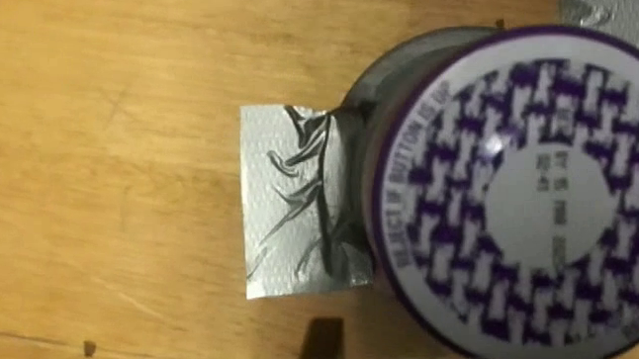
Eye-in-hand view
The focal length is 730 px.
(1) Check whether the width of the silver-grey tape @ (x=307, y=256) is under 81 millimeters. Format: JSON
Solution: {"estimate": true}
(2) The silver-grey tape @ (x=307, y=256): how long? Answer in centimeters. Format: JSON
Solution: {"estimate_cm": 6.8}
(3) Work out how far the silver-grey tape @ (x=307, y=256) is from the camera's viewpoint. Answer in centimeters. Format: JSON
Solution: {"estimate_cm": 27.1}
